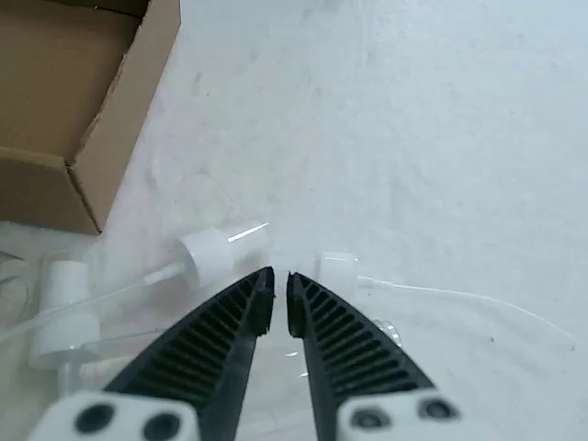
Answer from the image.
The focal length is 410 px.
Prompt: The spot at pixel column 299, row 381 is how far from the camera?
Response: It's 19.4 cm away.

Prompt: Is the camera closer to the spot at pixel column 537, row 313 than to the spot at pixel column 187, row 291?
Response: Nope

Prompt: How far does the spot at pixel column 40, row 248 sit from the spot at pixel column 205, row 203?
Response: That's roughly 8.2 cm.

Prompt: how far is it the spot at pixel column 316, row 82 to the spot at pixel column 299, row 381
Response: Roughly 19.7 cm in a straight line.

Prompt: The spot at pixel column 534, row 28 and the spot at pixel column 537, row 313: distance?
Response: roughly 28.2 cm

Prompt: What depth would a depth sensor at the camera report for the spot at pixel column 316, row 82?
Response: Roughly 29.0 cm from the viewpoint.

